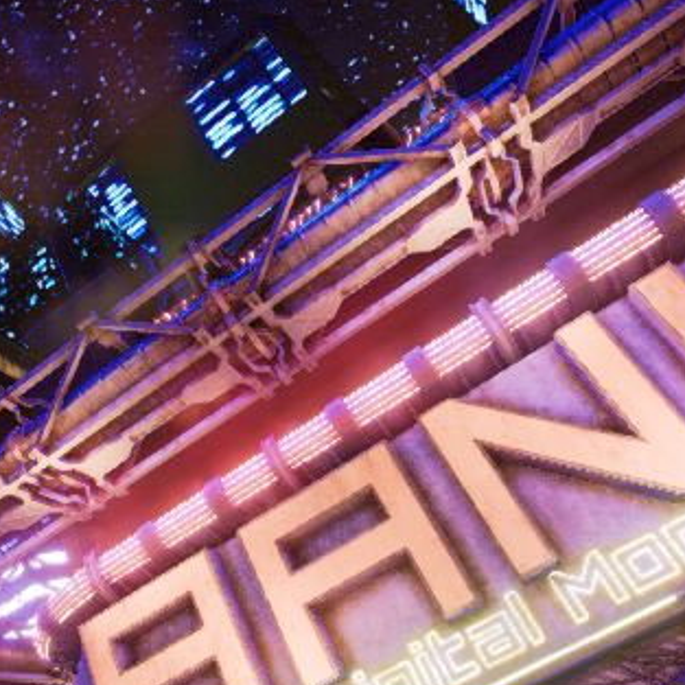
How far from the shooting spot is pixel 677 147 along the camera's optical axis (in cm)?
1949

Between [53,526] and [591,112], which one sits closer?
[591,112]

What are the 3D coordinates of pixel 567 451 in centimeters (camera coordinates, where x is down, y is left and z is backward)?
(186, -356, -1181)

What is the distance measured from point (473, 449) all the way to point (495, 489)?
2.60 feet

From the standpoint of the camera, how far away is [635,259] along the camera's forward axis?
14.4m

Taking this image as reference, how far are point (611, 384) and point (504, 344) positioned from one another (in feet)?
8.39

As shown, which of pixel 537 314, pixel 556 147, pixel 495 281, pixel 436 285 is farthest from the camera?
pixel 495 281

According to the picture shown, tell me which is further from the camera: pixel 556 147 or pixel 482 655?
pixel 556 147

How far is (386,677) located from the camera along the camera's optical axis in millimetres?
11562

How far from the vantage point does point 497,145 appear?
12.2m

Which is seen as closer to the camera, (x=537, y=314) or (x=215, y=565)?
(x=215, y=565)

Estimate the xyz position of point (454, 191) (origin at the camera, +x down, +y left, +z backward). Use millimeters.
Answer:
(-2521, -1857, -13545)

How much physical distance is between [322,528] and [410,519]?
1.88m

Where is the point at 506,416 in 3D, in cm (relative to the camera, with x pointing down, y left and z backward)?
(136, -271, -1240)

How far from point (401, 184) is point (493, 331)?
3451 millimetres

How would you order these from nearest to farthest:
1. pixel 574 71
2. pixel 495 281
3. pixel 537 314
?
1. pixel 574 71
2. pixel 537 314
3. pixel 495 281

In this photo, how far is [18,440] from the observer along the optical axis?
12.8 meters

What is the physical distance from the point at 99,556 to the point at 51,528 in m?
1.31

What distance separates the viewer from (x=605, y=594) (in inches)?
442

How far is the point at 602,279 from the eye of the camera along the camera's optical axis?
47.2ft

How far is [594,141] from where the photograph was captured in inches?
735

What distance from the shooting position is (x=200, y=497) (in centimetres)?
1467

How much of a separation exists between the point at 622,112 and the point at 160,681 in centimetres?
1649
